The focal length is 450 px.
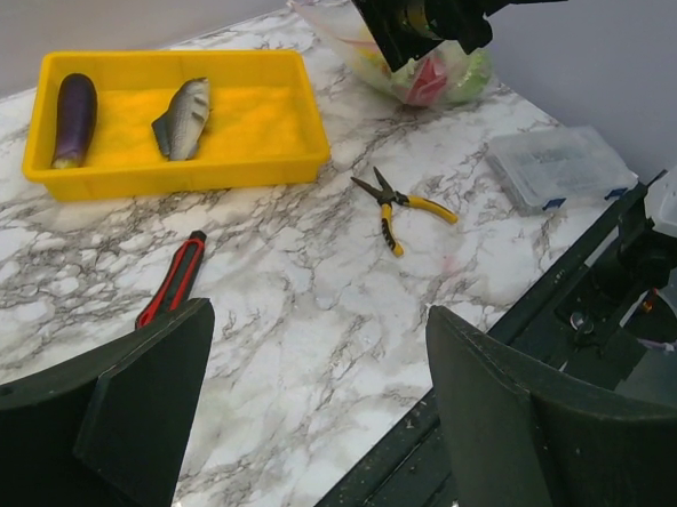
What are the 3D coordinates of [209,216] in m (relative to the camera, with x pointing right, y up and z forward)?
(-0.170, 0.049, 0.592)

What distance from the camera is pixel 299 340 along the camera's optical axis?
1.684 feet

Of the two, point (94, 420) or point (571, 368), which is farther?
point (571, 368)

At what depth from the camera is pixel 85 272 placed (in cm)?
52.1

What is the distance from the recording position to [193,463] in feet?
1.40

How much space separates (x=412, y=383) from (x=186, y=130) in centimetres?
45.5

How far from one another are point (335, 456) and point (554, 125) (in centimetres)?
69.9

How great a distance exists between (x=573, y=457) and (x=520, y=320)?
55.9 cm

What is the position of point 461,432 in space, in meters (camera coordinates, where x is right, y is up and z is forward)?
(0.029, -0.043, 0.106)

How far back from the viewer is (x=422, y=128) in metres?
0.76

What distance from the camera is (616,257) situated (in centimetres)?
56.9

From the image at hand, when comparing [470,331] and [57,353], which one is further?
[57,353]

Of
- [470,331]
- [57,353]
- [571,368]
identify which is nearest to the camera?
[470,331]

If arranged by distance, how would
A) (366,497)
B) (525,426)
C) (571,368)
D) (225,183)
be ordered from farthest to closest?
1. (225,183)
2. (571,368)
3. (366,497)
4. (525,426)

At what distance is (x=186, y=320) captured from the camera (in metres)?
0.12

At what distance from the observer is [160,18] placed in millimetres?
754

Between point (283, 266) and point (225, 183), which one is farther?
point (225, 183)

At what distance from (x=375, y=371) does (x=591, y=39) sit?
2.184ft

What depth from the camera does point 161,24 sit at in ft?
2.50

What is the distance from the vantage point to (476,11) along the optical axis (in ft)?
1.26

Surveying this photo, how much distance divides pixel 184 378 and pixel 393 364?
1.370 feet

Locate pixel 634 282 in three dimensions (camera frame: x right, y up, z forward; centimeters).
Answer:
(36.9, -3.6, 55.6)

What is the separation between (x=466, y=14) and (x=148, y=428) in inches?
15.91
